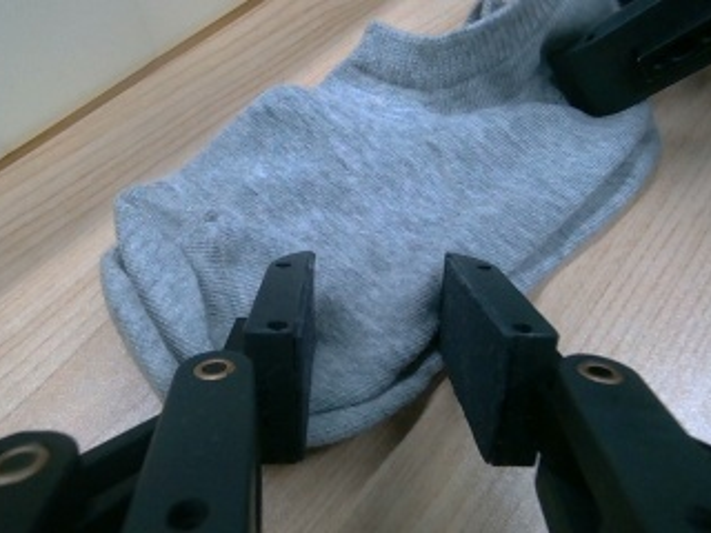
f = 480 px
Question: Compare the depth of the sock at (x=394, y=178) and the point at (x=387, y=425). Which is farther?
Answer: The sock at (x=394, y=178), by depth.

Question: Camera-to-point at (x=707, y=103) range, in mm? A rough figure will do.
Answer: 153mm from the camera.

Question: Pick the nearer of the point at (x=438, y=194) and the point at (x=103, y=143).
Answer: the point at (x=438, y=194)

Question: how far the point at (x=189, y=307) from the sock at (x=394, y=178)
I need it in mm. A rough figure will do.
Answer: Roughly 57mm.

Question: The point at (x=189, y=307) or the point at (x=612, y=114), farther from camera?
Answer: The point at (x=612, y=114) is further away.

